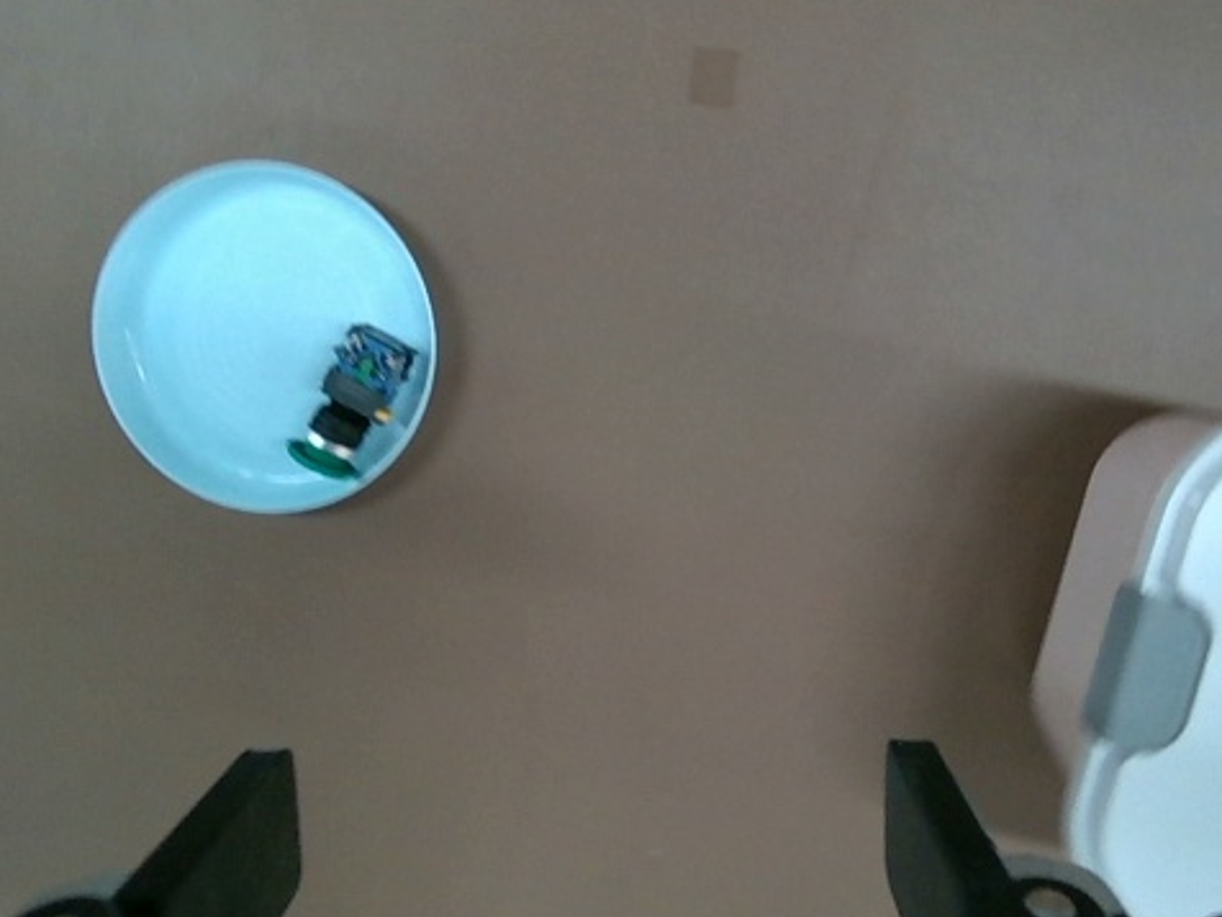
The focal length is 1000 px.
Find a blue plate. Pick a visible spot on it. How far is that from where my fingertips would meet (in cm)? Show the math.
Where the fingertips would meet: pixel (598, 762), depth ≈ 16.4 cm
Blue plate: pixel (216, 299), depth ≈ 53.8 cm
Ahead = object depth - fingertip depth = 53.8 - 16.4 = 37.4 cm
Right of the fingertips ≈ -23.0 cm
Down from the fingertips ≈ -10.9 cm
Distance = √(ahead² + right² + down²) = √(37.4² + (-23.0)² + (-10.9)²) = 45.2 cm
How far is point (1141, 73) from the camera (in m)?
0.51
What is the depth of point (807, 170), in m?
0.52
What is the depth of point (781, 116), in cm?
51.6
